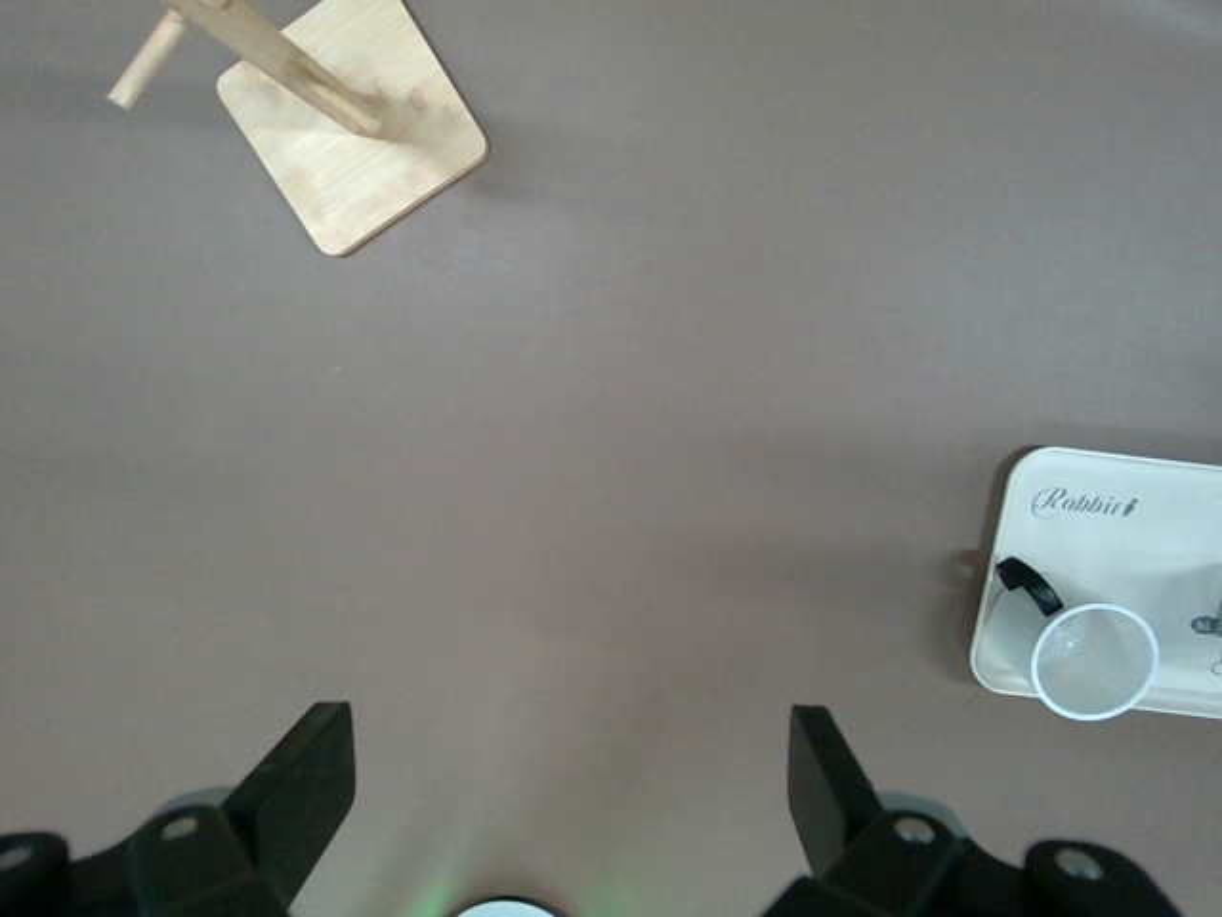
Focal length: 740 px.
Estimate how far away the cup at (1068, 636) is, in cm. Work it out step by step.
Real size ≈ 8.9 cm
Edges: (1040, 699), (1088, 594)
Size in pixels = √((1088 − 1040)² + (699 − 594)²) = 115 px
Distance = focal length × real size ÷ size in pixels = 740 × 8.9 ÷ 115 = 57.3 cm
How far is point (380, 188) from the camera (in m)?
0.588
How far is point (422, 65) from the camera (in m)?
0.570
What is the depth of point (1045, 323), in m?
0.600
